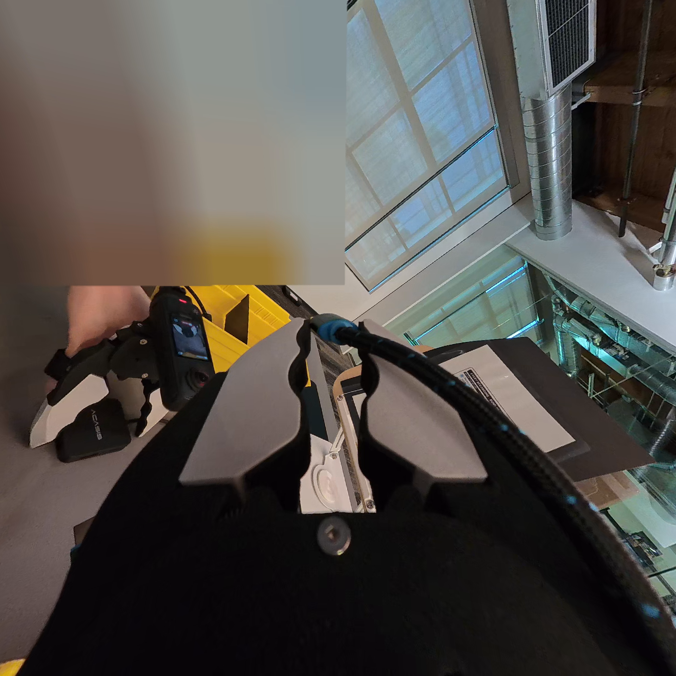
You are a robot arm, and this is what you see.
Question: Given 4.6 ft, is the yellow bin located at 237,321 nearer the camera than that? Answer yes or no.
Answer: yes

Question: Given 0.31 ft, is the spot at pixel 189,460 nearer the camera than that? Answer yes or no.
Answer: yes

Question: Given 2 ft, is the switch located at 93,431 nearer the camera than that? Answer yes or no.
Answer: yes

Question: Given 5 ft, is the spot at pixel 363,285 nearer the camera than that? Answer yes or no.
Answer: no

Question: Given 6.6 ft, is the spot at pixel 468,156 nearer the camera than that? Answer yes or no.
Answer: no

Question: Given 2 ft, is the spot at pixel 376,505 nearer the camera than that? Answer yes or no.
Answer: yes

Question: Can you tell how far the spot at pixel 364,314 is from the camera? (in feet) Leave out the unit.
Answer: 13.1

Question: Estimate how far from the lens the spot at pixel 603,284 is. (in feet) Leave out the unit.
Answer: 8.3

